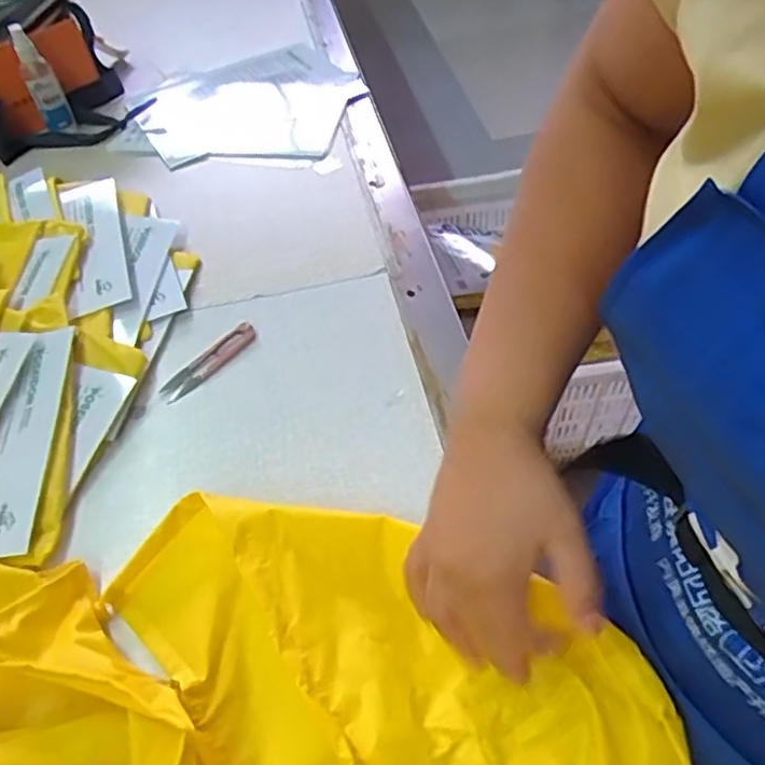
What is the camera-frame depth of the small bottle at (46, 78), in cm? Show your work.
Opposite edges: (14, 23), (65, 132)
Real span across the line of sight ≈ 14.7 cm
Span in the image = √((65 − 14)² + (132 − 23)²) = 120 px
Focal length ≈ 670 px
Distance = focal length × real span / span in the image = 670 × 14.7 / 120 = 82.1 cm
